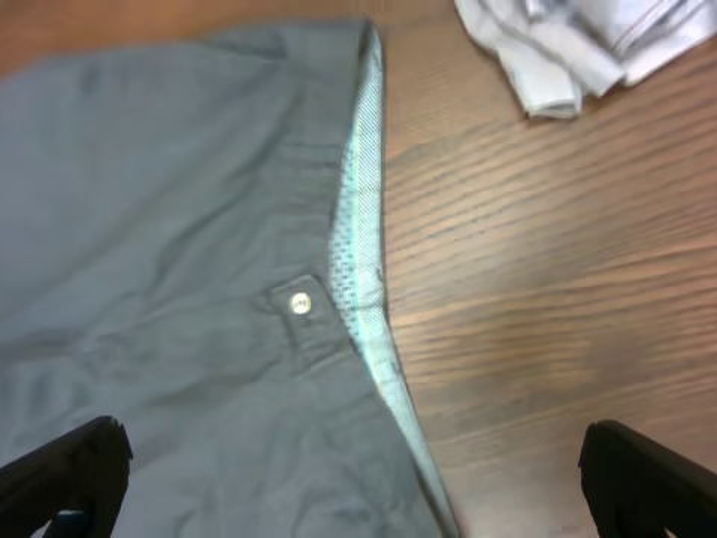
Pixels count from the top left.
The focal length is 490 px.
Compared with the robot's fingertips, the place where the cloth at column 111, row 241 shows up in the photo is higher.
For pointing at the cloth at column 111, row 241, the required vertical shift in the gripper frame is down.
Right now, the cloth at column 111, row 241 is 40cm from the gripper tips.
